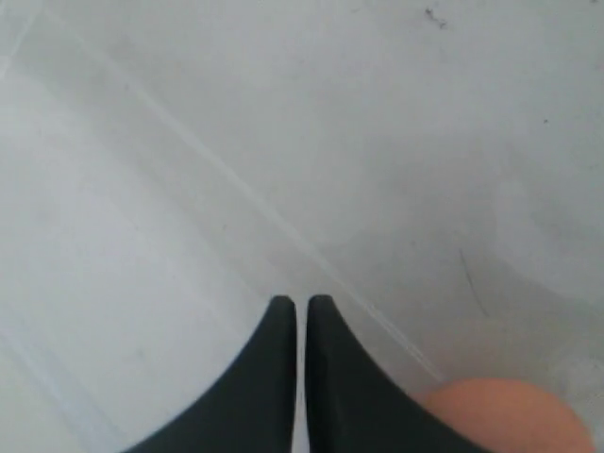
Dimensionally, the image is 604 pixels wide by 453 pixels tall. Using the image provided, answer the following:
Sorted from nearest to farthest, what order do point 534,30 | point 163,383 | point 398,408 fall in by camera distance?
1. point 398,408
2. point 534,30
3. point 163,383

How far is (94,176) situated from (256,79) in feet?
0.245

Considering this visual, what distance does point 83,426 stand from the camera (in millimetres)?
183

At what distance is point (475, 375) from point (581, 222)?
2.00 inches

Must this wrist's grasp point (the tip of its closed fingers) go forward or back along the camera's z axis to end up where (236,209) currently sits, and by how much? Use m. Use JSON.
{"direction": "forward", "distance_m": 0.031}

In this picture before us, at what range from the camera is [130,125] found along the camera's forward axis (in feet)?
0.548

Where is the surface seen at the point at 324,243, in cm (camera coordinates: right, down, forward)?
(0.7, 1.1, 14.2)

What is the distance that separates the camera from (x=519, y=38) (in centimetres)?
12.3

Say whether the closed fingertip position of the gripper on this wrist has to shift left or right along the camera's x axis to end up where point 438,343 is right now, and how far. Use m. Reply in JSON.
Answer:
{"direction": "right", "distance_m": 0.040}

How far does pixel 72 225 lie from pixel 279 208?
8.7cm

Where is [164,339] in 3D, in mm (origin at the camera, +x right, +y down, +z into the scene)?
(-49, 47, 168)

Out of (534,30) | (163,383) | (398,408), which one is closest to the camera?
(398,408)

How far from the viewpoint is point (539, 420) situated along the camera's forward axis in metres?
0.125

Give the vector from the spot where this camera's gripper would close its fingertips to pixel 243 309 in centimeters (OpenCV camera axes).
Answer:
(-1.9, 0.2, 3.4)

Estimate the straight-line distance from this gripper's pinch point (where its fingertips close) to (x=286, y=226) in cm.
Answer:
3.7

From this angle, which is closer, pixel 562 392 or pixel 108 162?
pixel 562 392

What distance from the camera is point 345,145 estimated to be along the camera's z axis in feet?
0.451

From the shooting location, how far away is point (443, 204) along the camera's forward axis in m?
0.129

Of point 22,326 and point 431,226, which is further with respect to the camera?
point 22,326

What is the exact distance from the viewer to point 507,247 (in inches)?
4.88

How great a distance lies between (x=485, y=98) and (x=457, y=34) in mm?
19

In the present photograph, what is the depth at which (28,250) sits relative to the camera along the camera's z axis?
0.615ft

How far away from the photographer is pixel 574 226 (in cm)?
11.8

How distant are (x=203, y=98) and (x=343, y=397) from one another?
11.3 centimetres

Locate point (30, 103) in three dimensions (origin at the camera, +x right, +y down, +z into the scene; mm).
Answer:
(-102, -40, 178)

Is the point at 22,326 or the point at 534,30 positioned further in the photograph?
the point at 22,326

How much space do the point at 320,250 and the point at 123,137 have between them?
0.084 meters
